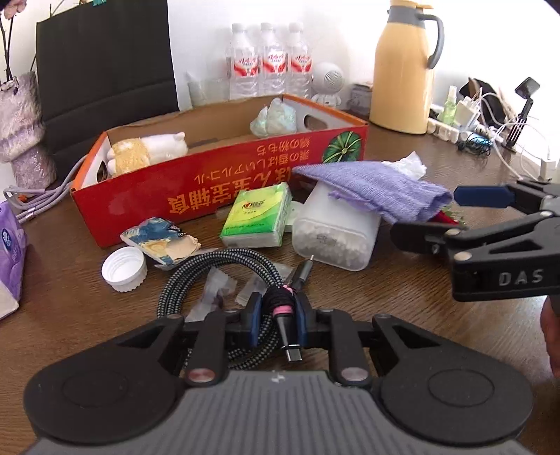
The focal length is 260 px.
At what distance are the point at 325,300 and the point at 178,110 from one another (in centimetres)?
39.1

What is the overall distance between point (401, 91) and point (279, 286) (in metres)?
0.509

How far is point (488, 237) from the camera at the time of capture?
90 millimetres

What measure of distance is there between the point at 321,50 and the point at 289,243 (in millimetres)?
552

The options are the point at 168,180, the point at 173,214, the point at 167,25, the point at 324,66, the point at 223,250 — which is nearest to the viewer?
the point at 223,250

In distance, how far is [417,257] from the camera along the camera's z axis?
0.211 meters

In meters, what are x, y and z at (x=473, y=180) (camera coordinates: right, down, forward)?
(0.318, -0.088, 0.337)

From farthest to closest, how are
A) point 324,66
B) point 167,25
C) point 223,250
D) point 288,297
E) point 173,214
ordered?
point 324,66
point 167,25
point 173,214
point 223,250
point 288,297

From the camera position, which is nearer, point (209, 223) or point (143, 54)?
point (209, 223)

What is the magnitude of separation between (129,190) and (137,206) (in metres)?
0.018

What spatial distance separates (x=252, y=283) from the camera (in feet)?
0.604

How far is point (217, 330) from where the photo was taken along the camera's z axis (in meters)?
0.083

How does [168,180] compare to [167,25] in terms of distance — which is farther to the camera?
[167,25]

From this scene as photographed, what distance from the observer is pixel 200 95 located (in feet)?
1.493

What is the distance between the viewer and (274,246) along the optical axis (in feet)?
0.733

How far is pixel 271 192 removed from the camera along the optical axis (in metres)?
0.235

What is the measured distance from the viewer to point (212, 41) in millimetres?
423

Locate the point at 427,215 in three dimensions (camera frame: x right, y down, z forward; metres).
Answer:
(0.117, -0.015, 0.183)

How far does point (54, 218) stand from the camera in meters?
0.270

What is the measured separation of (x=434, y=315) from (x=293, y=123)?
34.1 centimetres

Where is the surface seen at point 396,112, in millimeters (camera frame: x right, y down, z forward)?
(250, -259, 474)

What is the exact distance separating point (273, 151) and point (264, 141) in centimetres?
1.6

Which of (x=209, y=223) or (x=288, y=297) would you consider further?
(x=209, y=223)
